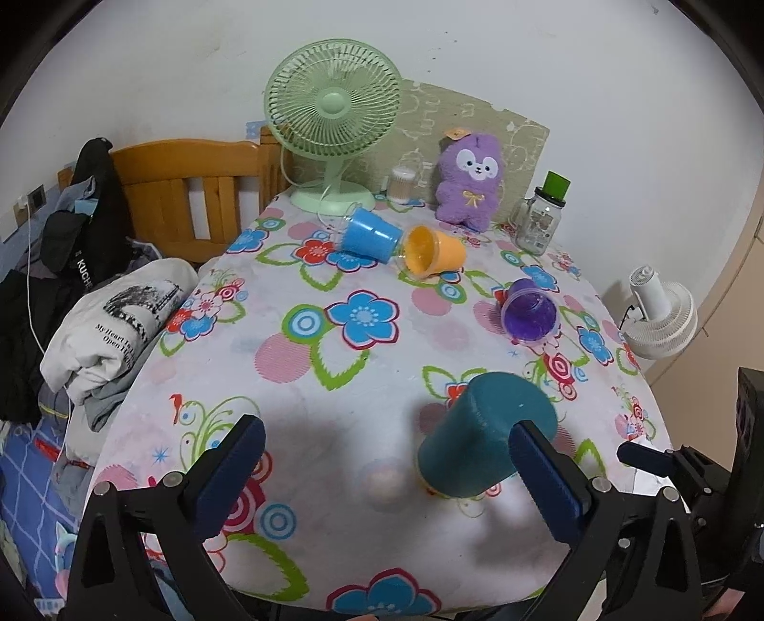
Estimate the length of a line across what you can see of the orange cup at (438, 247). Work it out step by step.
Physical size ≈ 8.5 cm
Endpoints: (403, 255), (461, 242)
Apparent size = √((461 − 403)² + (255 − 242)²) = 59 px
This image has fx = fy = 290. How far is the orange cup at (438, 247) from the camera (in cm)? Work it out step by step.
Distance from the camera = focal length × physical size ÷ apparent size = 290 × 8.5 ÷ 59 = 41.8 cm
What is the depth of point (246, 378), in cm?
24.7
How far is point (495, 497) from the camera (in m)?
0.210
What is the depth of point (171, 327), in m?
0.265
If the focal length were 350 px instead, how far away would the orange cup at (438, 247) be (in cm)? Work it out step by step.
Distance from the camera = focal length × physical size ÷ apparent size = 350 × 8.5 ÷ 59 = 50.4 cm
